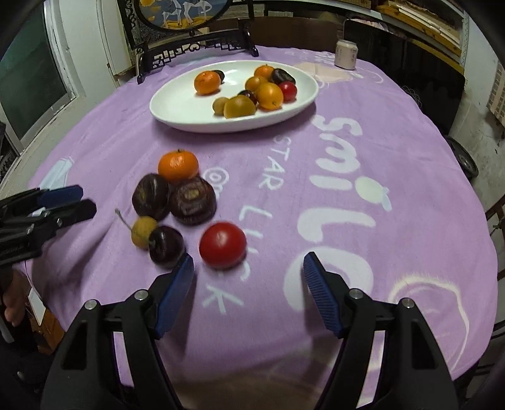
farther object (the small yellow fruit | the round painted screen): the round painted screen
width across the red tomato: 0.032 m
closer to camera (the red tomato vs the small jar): the red tomato
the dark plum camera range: 0.120 m
